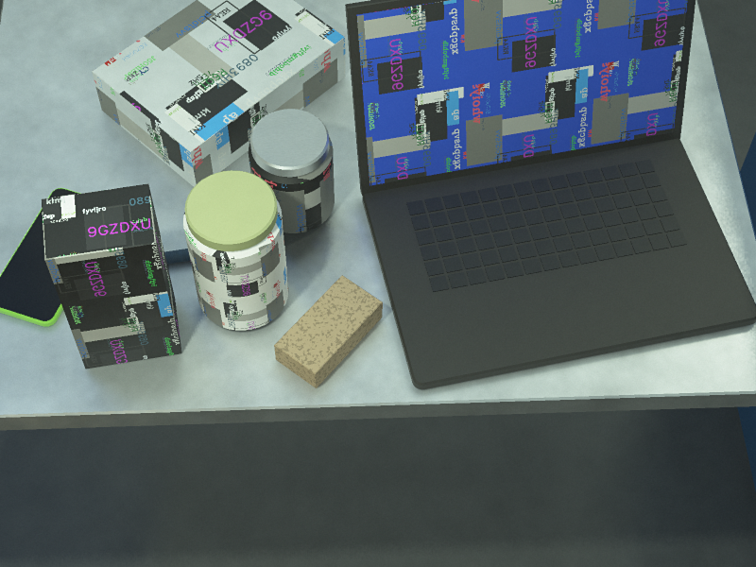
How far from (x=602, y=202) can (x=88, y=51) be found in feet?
1.958

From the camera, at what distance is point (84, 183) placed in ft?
4.393

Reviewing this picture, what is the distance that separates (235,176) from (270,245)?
7.2cm

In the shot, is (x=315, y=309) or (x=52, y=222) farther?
(x=315, y=309)

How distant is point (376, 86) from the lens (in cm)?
124.3

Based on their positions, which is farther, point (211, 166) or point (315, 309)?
point (211, 166)

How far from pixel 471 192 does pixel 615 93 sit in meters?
0.178

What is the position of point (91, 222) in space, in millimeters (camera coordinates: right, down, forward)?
(-242, -52, 1084)

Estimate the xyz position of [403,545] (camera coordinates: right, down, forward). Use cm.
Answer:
(3.5, 36.2, 177.2)

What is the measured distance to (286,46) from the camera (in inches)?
53.61

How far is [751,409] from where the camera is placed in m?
1.829

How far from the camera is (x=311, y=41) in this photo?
1.367 metres

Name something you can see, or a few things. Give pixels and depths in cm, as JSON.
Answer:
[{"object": "box", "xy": [218, 78], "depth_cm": 133.6}]

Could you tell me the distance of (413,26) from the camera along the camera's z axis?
1211 millimetres

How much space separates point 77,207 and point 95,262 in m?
0.052

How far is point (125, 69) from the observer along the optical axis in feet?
4.403

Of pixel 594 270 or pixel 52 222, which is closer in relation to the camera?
pixel 52 222

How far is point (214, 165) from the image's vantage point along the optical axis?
4.374ft
